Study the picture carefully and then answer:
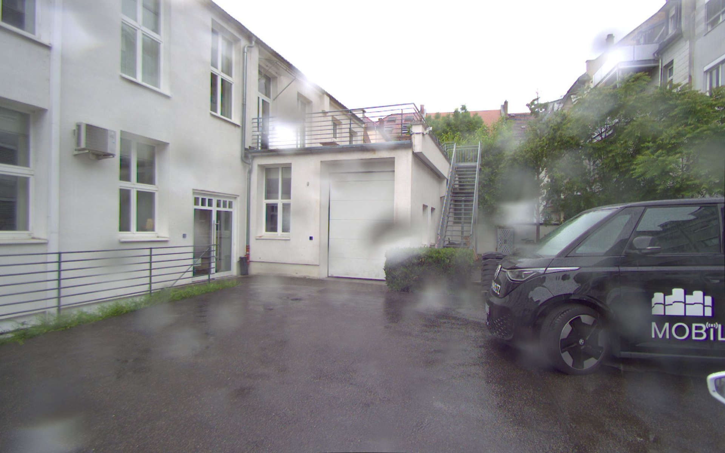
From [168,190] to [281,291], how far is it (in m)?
4.50

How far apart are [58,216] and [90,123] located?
191 centimetres

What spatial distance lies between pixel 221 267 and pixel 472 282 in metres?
8.21

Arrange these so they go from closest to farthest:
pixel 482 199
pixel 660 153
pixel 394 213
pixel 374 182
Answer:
pixel 394 213 → pixel 374 182 → pixel 660 153 → pixel 482 199

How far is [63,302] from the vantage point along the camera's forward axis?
743cm

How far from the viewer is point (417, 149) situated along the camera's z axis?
35.6ft

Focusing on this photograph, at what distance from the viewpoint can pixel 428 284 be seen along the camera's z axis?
342 inches

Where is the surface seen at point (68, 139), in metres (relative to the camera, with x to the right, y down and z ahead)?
(-5.95, -1.72, 7.44)

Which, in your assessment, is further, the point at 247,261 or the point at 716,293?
the point at 247,261

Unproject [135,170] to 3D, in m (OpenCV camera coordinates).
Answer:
(-6.70, -1.65, 10.86)

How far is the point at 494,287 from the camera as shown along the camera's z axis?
482 centimetres

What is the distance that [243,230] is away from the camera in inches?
502

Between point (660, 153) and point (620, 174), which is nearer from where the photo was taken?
point (660, 153)

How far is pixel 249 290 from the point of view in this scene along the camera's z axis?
12.6 m

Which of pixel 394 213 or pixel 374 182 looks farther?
pixel 374 182

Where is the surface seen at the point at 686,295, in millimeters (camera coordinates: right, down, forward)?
(3259, 650, 3774)

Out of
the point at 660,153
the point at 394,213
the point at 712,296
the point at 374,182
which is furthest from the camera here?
the point at 660,153

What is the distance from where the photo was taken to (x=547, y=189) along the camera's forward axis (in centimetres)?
1524

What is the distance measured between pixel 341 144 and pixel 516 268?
780 centimetres

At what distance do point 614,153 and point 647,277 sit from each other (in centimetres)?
1247

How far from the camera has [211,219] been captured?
11.4m

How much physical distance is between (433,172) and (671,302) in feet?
38.1

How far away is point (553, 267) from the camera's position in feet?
13.5
